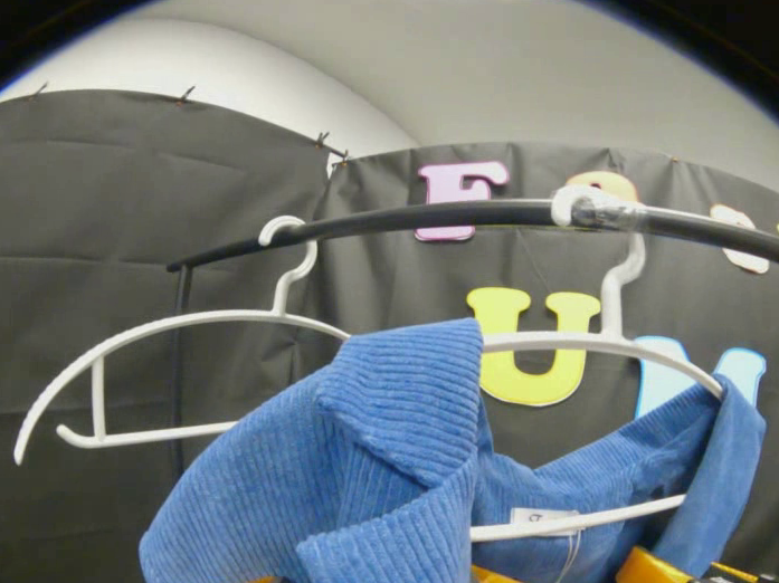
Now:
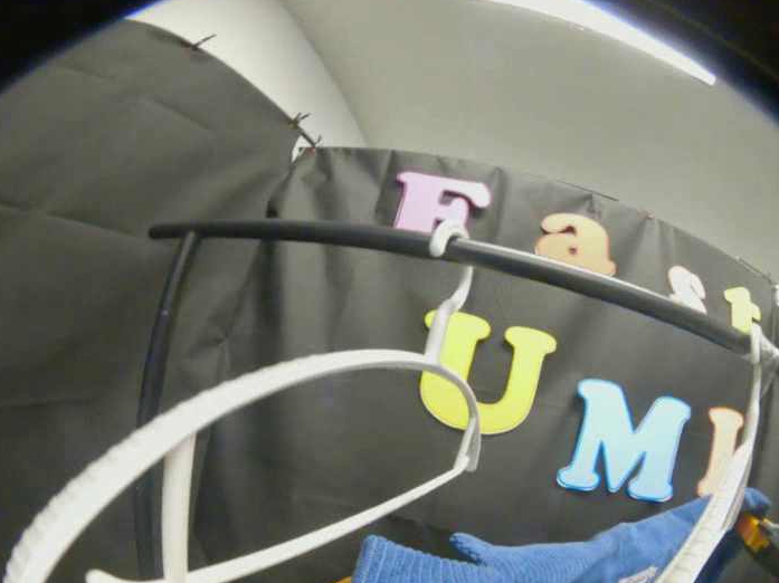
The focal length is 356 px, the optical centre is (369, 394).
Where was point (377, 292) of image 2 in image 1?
[419, 281]
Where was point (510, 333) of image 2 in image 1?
[550, 300]
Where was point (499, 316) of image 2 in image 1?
[538, 285]
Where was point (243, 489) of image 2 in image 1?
hidden
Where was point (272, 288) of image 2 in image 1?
[327, 293]
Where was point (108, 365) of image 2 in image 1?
[192, 372]
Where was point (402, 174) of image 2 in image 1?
[423, 169]
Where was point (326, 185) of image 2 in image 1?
[360, 194]
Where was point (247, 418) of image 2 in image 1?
hidden
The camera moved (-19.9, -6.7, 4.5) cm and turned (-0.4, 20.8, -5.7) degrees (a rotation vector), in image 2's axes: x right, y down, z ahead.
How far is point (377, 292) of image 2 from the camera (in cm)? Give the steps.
Same point in image 1: (419, 281)
Lens distortion: too large to triangulate
Estimated depth ≈ 95.1 cm
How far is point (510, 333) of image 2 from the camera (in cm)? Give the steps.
Same point in image 1: (550, 300)
Lens distortion: too large to triangulate
Estimated depth ≈ 87.5 cm
